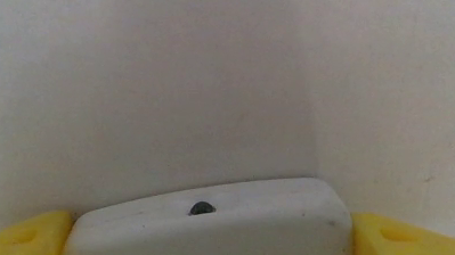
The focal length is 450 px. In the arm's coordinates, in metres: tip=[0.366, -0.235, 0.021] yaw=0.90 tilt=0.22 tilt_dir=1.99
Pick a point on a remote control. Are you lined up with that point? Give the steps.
Remote control: at (206, 237)
Going straight down, the gripper lands at: (212, 236)
Error right in the picture ≈ -0.002 m
Error up in the picture ≈ 0.010 m
Picture right, in the arm's axes = (cos(yaw), sin(yaw)) = (cos(0.90), sin(0.90)) = (0.622, 0.783)
Picture up, in the arm's axes = (-sin(yaw), cos(yaw)) = (-0.783, 0.622)
Move = error right × picture right + error up × picture up = -0.002 × (0.622, 0.783) + 0.010 × (-0.783, 0.622) = (-0.009, 0.005) m
Target = tip + move = (0.366, -0.235) + (-0.009, 0.005) = (0.357, -0.230) m
Distance to move = √((-0.009)² + 0.005²) = 0.010 m
Lined up (within 0.02 m)? 0.010 < 0.02, so yes
